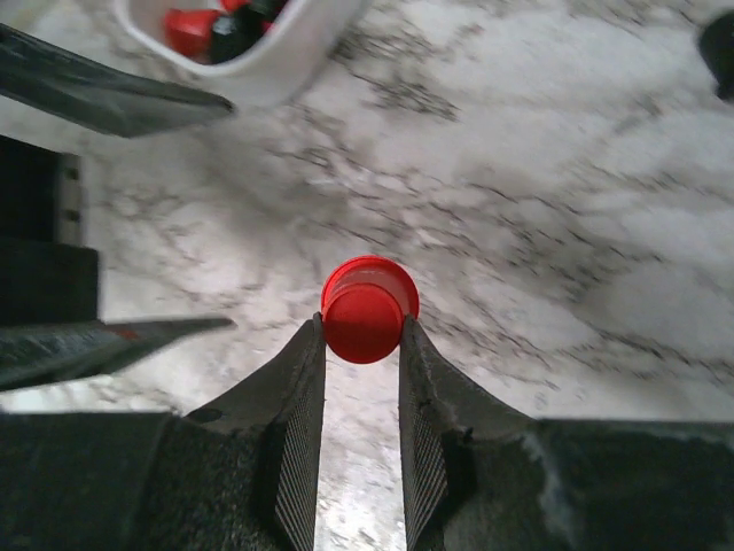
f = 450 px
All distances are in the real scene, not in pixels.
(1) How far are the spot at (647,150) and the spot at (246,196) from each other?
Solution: 11 inches.
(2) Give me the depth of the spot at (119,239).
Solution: 15 inches.
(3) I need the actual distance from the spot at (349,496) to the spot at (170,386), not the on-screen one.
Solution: 6 inches.
